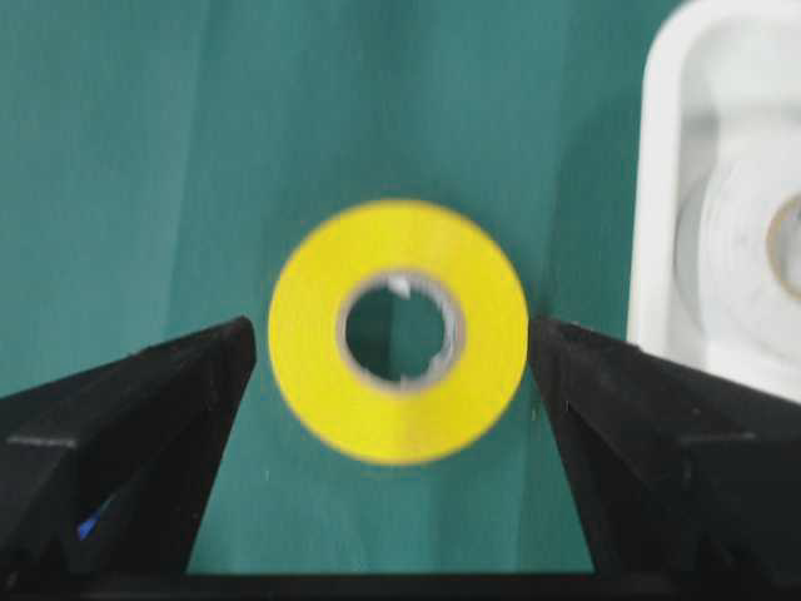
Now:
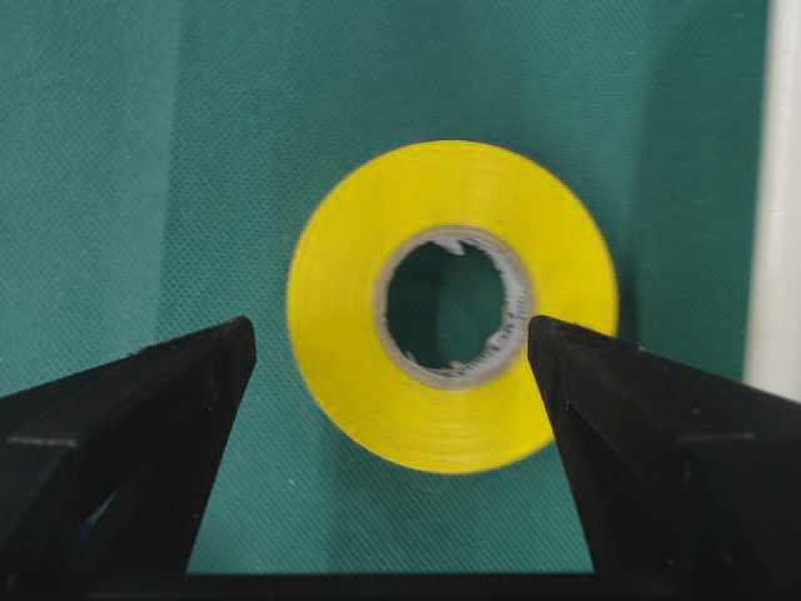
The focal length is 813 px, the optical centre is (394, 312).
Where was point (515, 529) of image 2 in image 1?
[455, 519]
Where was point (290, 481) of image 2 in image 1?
[271, 478]
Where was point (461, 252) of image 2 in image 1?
[409, 293]
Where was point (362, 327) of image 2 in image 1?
[329, 347]
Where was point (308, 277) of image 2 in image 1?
[287, 307]
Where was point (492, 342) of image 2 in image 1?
[433, 362]
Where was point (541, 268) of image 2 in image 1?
[470, 302]
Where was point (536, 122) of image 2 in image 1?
[468, 192]
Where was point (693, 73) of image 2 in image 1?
[591, 155]
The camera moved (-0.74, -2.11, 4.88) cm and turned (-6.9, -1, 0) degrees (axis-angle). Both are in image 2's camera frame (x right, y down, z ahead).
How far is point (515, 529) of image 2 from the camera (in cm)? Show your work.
In image 1: (455, 519)
Lens distortion: small
Without the rotation = (455, 519) rotated by (6.9, 1, 0) degrees = (468, 418)
Disparity in y = 418 - 529 = -111 px
Pixels from centre = 418 - 312 = 106 px
Depth = (focal length × move down - pixels from centre × move ahead) / disparity = (813 × (-2.11) - 106 × 4.88) / (-111) = (-1715.43 - 517.28) / (-111) = -2232.71 / (-111) = 20.1 cm
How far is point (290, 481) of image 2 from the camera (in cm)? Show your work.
In image 1: (271, 478)
Lens distortion: small
Without the rotation = (271, 478) rotated by (6.9, 1, 0) degrees = (287, 378)
Disparity in y = 378 - 481 = -103 px
Pixels from centre = 378 - 312 = 66 px
Depth = (focal length × move down - pixels from centre × move ahead) / disparity = (813 × (-2.11) - 66 × 4.88) / (-103) = (-1715.43 - 322.08) / (-103) = -2037.51 / (-103) = 19.8 cm
